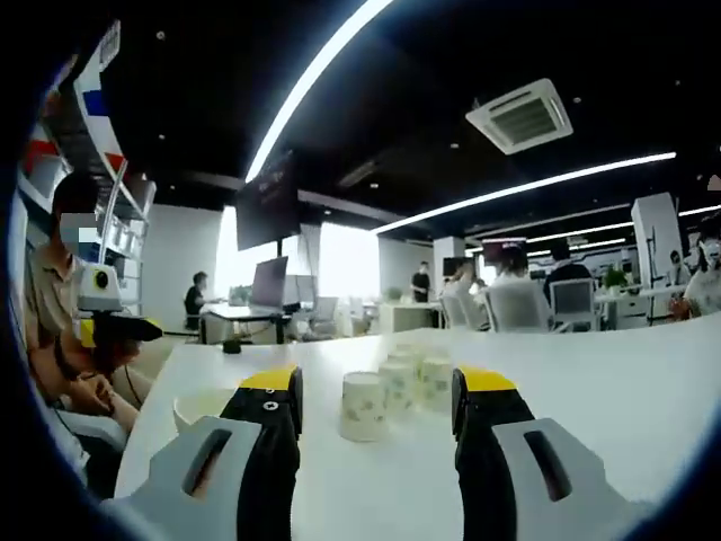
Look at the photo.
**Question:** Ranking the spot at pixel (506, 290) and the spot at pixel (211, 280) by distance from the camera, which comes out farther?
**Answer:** The spot at pixel (211, 280) is further.

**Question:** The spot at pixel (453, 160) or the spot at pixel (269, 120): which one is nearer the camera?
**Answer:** The spot at pixel (269, 120) is closer to the camera.

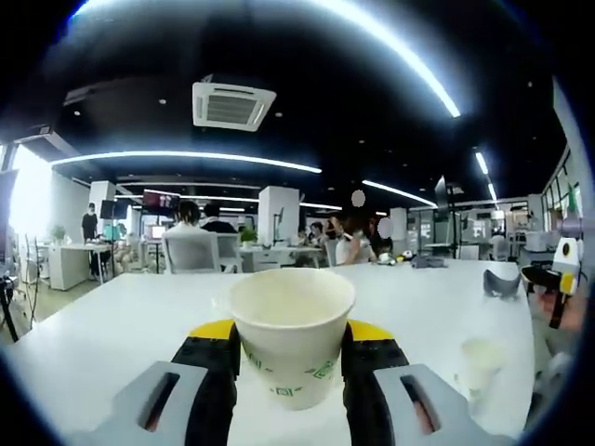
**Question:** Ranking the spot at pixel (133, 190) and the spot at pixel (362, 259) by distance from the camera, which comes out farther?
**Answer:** The spot at pixel (133, 190) is further.

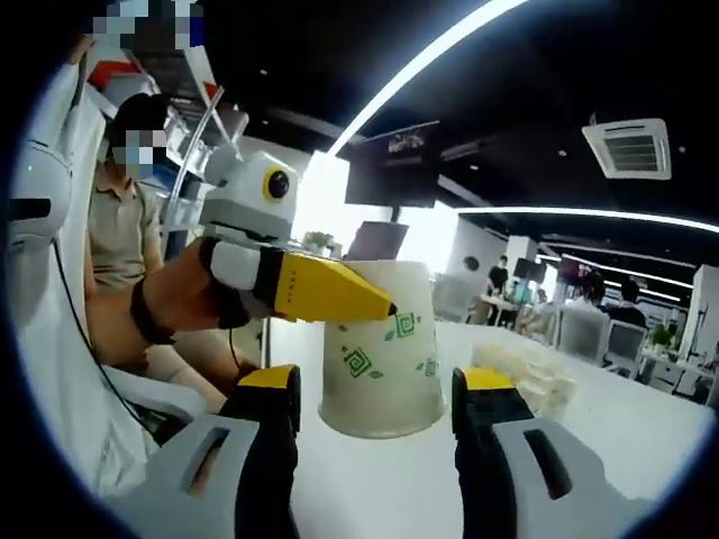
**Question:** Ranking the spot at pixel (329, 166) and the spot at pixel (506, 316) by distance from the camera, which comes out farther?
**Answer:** The spot at pixel (329, 166) is further.

